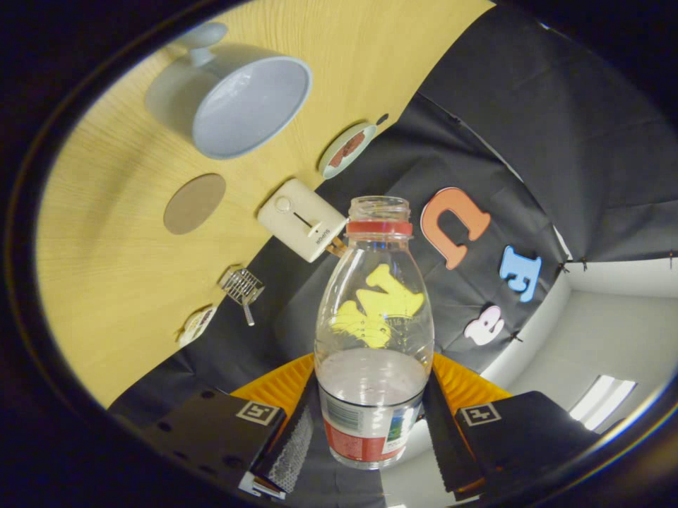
Calculate the distance from the surface at (x=249, y=164) to the bottle at (x=374, y=311). (Unit: mm) Tell me briefly. Answer: About 333 mm apart.
Determine the distance from the surface at (x=356, y=303) to the surface at (x=343, y=404). (Unit: mm) Tell me briefly. Answer: About 58 mm, straight-line.
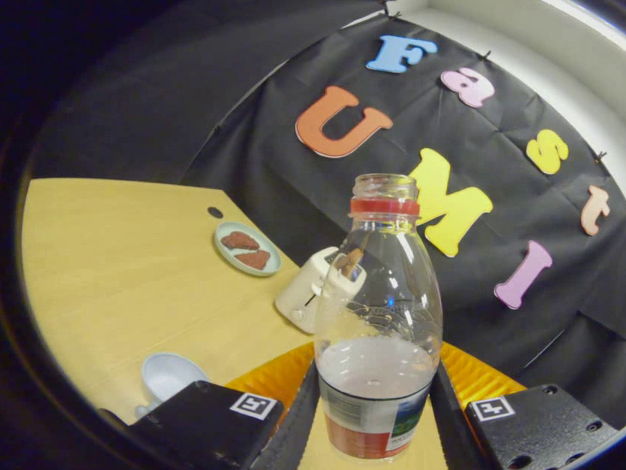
Calculate the distance from the orange coaster at (x=471, y=378) to the surface at (x=249, y=265). (Unit: mm) Tell me briefly. Answer: About 567 mm apart.
Determine the distance from the plate at (x=248, y=248) to the surface at (x=466, y=399). (Unit: mm) Tell me briefly. Answer: About 629 mm, straight-line.
